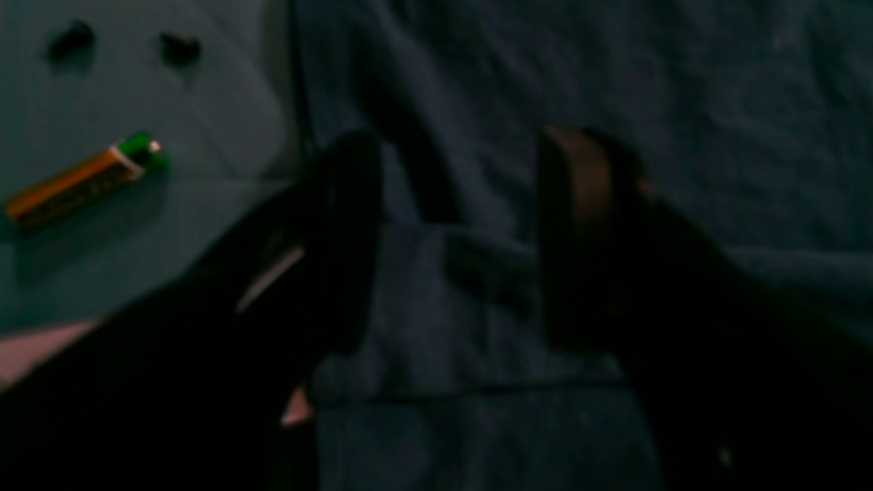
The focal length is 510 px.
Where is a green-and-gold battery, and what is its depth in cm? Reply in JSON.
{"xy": [131, 158], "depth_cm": 17.8}
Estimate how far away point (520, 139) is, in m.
0.194
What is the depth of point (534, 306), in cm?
18.1
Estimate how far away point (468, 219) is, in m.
0.188
